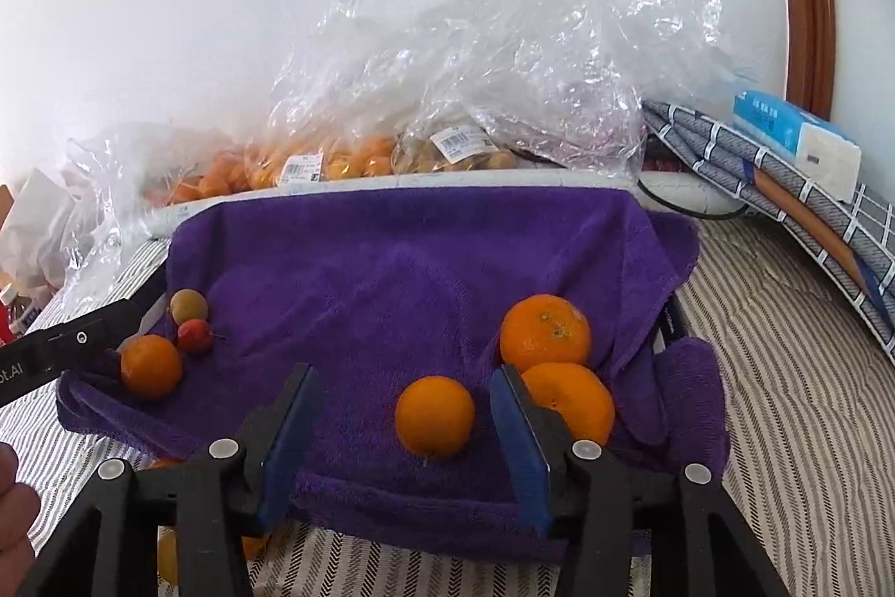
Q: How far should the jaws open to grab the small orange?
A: 3.1 cm
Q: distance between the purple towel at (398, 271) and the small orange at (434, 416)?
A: 12.4 cm
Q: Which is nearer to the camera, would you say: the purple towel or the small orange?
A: The small orange
